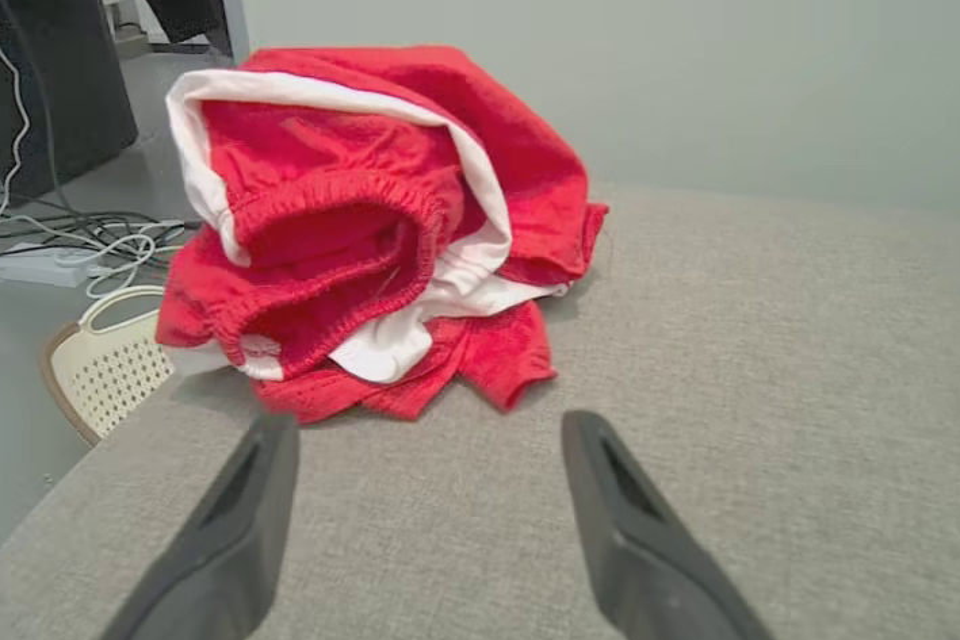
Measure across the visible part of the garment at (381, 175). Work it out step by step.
Real span ≈ 15.8 cm
Edges: (381, 49), (381, 409)
Span in the image = 409 - 49 = 360 px
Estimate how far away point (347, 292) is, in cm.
26.9
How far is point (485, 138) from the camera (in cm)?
30.6
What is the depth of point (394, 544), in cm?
22.1
